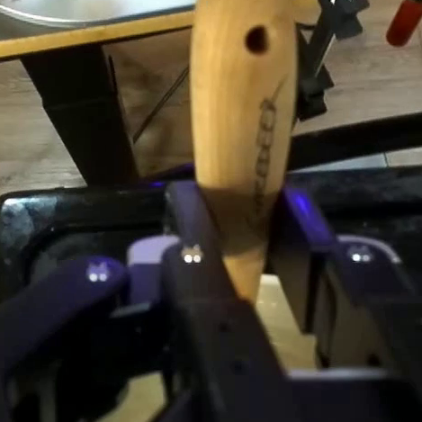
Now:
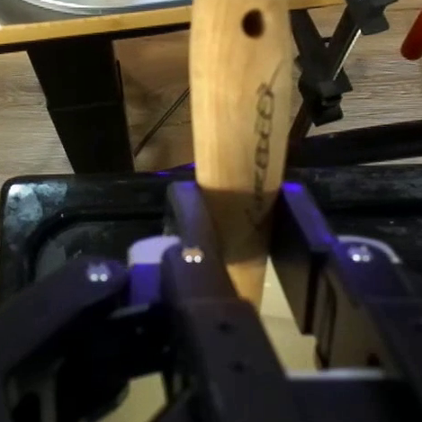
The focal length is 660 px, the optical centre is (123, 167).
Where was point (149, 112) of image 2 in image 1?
[150, 92]
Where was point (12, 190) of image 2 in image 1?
[5, 205]
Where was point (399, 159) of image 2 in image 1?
[380, 153]
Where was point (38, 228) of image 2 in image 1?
[30, 242]
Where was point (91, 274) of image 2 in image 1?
on the gripper
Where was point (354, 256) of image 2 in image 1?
on the gripper
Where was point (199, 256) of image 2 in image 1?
on the gripper
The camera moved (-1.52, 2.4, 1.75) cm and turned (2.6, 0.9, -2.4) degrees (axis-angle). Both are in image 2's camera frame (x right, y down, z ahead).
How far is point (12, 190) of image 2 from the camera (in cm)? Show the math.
Match in image 1: (5, 205)
Lens distortion: small
Without the rotation = (5, 205) rotated by (-2.6, -0.9, 2.4) degrees = (-8, 230)
Parallax in y = 230 − 190 = 40 px
Pixels from centre = 230 − 167 = 63 px
Depth = (focal length × move down − pixels from centre × move ahead) / parallax = (660 × 2.4 − 63 × 1.75) / 40 = (1584 − 110.25) / 40 = 1473.75 / 40 = 36.8 cm
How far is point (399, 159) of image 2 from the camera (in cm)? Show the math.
Match in image 1: (380, 153)
Lens distortion: small
Without the rotation = (380, 153) rotated by (-2.6, -0.9, 2.4) degrees = (368, 193)
Parallax in y = 193 − 159 = 34 px
Pixels from centre = 193 − 167 = 26 px
Depth = (focal length × move down − pixels from centre × move ahead) / parallax = (660 × 2.4 − 26 × 1.75) / 34 = (1584 − 45.5) / 34 = 1538.5 / 34 = 45.2 cm
